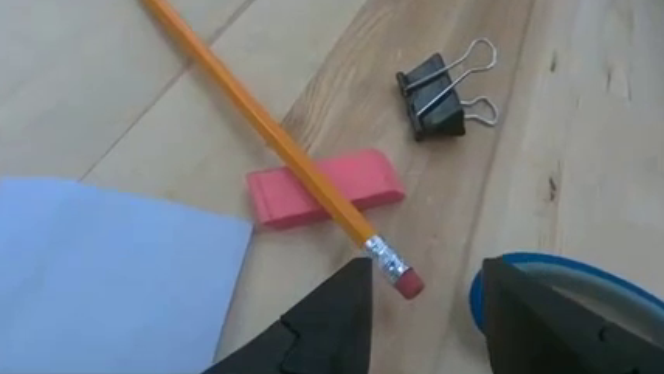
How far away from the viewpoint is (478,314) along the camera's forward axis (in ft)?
0.445

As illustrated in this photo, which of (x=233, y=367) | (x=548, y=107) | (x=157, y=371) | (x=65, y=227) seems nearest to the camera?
(x=233, y=367)

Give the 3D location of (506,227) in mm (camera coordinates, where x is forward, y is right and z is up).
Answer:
(166, 60, -14)

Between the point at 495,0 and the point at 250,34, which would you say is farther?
the point at 495,0

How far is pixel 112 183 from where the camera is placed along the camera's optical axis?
0.537 ft

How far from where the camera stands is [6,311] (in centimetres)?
13.2

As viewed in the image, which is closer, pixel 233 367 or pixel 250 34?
pixel 233 367

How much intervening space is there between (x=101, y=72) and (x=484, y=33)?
0.543 ft

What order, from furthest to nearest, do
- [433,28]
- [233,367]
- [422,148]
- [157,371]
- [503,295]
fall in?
1. [433,28]
2. [422,148]
3. [157,371]
4. [503,295]
5. [233,367]

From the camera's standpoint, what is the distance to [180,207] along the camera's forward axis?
156 mm

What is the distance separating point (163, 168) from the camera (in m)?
0.169

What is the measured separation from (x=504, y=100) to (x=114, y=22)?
16.4cm

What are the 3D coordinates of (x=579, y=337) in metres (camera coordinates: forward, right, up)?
(0.066, 0.034, -0.021)

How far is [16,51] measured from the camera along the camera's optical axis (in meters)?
0.196

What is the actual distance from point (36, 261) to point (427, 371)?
0.109 meters

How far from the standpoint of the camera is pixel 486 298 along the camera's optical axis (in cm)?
9.7

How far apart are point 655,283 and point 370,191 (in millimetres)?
100

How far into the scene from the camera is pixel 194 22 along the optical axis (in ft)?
0.713

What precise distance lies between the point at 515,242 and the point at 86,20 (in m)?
0.187

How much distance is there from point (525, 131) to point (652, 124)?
6.2cm

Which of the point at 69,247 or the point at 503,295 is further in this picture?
the point at 69,247

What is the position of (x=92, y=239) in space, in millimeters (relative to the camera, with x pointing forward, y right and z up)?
(146, -66, -15)

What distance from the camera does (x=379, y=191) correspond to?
16.5cm
